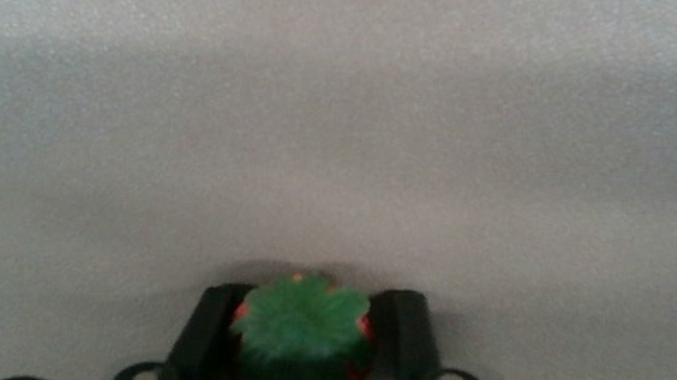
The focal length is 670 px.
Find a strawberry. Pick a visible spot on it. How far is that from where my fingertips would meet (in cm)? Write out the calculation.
Where the fingertips would meet: pixel (311, 352), depth: about 16.4 cm
Strawberry: pixel (299, 353), depth: about 13.5 cm
Ahead = object depth - fingertip depth = 13.5 - 16.4 = -2.9 cm
Right of the fingertips: about -0.1 cm
Down from the fingertips: about -1.1 cm
Distance = sqrt(ahead^2 + right^2 + down^2) = sqrt((-2.9)^2 + (-0.1)^2 + (-1.1)^2) = 3.1 cm
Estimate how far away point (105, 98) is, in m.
0.151
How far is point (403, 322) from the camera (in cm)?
14.3
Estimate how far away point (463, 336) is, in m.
0.152
